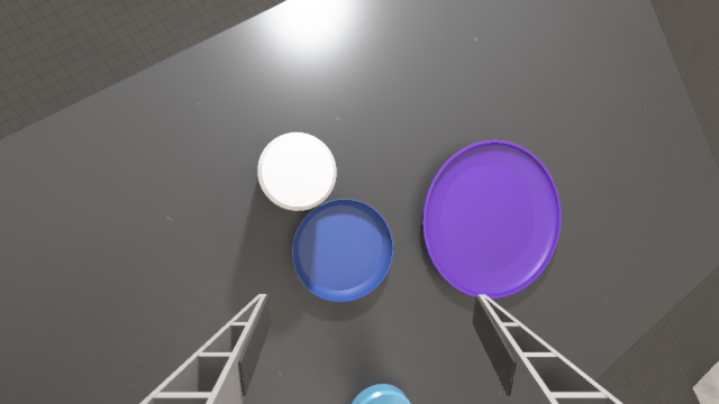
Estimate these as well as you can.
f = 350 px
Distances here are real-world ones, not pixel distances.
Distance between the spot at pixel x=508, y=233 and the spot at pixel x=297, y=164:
0.344 metres
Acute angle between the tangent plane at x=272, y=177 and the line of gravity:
90°
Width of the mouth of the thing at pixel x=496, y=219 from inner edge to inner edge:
0.215 metres
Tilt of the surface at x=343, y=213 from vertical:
90°
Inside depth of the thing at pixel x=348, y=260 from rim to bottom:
0.017 metres
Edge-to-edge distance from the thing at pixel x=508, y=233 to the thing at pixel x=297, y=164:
0.139 metres
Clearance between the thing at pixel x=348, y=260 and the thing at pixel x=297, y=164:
0.010 metres
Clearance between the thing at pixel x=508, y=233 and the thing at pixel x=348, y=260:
0.046 metres
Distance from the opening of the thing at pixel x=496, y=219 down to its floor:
0.016 metres
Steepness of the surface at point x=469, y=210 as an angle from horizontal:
0°
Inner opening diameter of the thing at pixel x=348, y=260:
0.125 metres
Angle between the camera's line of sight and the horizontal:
75°
